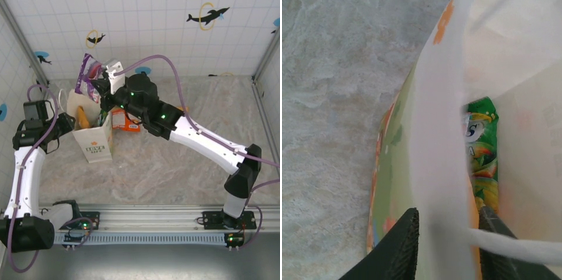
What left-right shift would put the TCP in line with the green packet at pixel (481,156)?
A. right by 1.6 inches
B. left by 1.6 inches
A.
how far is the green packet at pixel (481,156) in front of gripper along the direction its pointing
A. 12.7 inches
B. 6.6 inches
B.
